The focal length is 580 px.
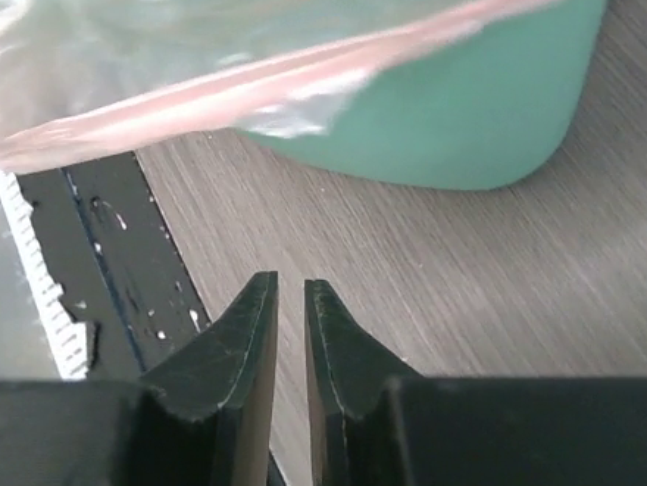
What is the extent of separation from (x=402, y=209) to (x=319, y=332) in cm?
23.4

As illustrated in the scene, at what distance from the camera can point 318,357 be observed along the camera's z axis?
0.316ft

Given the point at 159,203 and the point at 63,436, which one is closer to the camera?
the point at 63,436

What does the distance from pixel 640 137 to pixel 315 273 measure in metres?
0.188

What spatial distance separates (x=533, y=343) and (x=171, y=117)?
24.5 centimetres

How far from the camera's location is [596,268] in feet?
0.964

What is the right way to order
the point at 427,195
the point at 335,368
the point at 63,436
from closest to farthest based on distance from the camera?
the point at 63,436
the point at 335,368
the point at 427,195

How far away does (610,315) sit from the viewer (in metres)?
0.289

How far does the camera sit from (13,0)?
0.318 feet

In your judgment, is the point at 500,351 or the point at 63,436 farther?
the point at 500,351

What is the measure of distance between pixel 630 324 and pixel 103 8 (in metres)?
0.279

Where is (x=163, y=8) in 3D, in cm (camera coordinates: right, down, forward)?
(-2.6, -3.8, 9.0)

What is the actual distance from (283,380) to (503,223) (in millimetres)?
157

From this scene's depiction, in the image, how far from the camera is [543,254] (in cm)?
30.4

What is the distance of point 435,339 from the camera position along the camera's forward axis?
318mm

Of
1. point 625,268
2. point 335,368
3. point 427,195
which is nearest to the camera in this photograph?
point 335,368

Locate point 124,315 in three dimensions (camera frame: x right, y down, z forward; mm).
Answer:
(-139, 51, 397)

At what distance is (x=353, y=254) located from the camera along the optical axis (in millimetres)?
342

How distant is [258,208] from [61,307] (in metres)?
0.173

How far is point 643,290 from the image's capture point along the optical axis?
0.935 ft

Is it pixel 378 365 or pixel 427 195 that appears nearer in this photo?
pixel 378 365

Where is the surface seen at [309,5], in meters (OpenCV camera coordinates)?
(-0.002, -0.037, 0.089)

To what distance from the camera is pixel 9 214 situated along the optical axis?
45.0 centimetres
